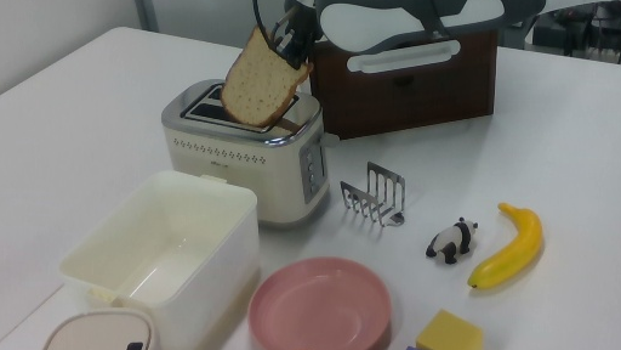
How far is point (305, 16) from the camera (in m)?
0.976
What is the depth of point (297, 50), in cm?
107.5
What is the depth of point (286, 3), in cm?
99.1
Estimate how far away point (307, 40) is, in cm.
103.7
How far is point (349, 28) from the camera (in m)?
0.799
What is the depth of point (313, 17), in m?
0.975
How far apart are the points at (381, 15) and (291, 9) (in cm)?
23.3
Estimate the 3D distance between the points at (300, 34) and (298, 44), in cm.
4.4
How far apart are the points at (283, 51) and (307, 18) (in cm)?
6.5
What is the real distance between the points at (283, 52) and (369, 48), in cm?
22.6
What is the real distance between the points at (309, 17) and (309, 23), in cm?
1.3
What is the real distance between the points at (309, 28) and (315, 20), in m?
0.020
